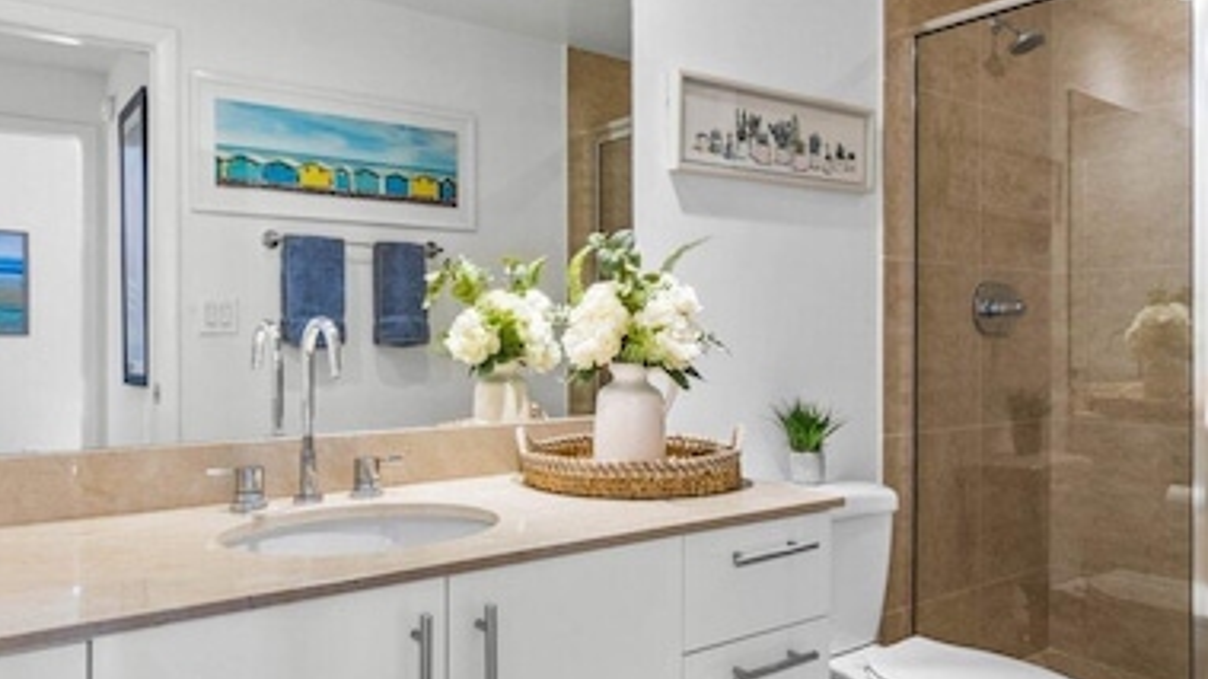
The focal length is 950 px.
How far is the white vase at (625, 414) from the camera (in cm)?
177.7
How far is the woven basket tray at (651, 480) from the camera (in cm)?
168.6
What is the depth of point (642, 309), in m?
1.776
